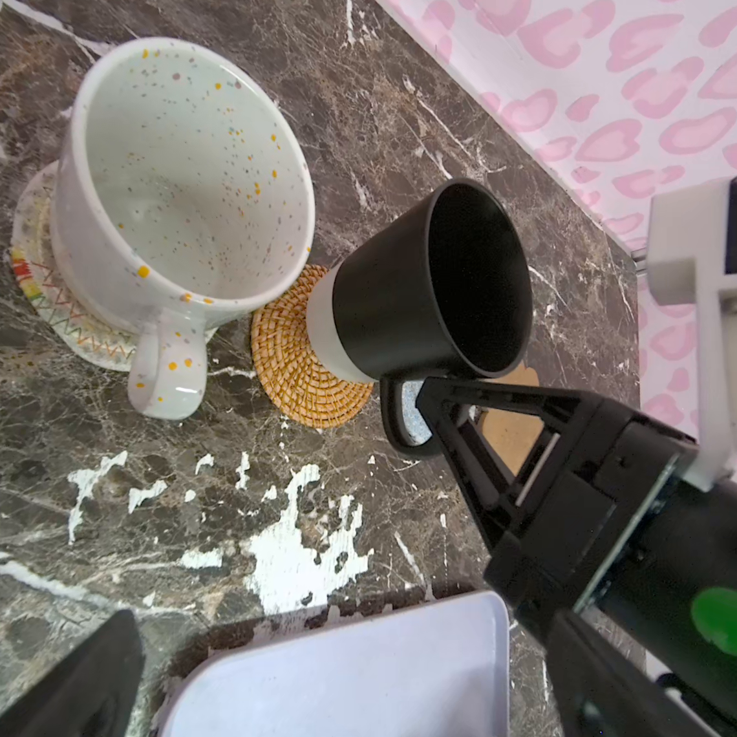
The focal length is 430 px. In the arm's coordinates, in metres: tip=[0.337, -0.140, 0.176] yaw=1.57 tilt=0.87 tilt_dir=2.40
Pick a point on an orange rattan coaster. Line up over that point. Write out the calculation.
Orange rattan coaster: at (320, 399)
Going straight down, the gripper lands at: (130, 533)
Offset right in the picture ≈ 0.114 m
Offset up in the picture ≈ 0.070 m
Picture right, in the arm's axes = (cos(yaw), sin(yaw)) = (cos(1.57), sin(1.57)) = (0.001, 1.000)
Picture up, in the arm's axes = (-sin(yaw), cos(yaw)) = (-1.000, 0.001)
Move = offset right * picture right + offset up * picture up = 0.114 * (0.001, 1.000) + 0.070 * (-1.000, 0.001) = (-0.070, 0.114) m
New position = tip + move = (0.337, -0.140) + (-0.070, 0.114) = (0.267, -0.026) m
Distance to move = sqrt((-0.070)^2 + 0.114^2) = 0.134 m
Lined up before the move (within 0.02 m)? 0.134 >= 0.02, so no
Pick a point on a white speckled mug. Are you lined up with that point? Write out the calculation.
White speckled mug: at (182, 205)
Going straight down, the gripper lands at: (130, 533)
Offset right in the picture ≈ 0.013 m
Offset up in the picture ≈ 0.162 m
Picture right, in the arm's axes = (cos(yaw), sin(yaw)) = (cos(1.57), sin(1.57)) = (0.001, 1.000)
Picture up, in the arm's axes = (-sin(yaw), cos(yaw)) = (-1.000, 0.001)
Move = offset right * picture right + offset up * picture up = 0.013 * (0.001, 1.000) + 0.162 * (-1.000, 0.001) = (-0.162, 0.013) m
New position = tip + move = (0.337, -0.140) + (-0.162, 0.013) = (0.175, -0.127) m
Distance to move = sqrt((-0.162)^2 + 0.013^2) = 0.163 m
Lined up (within 0.02 m)? 0.163 >= 0.02, so no
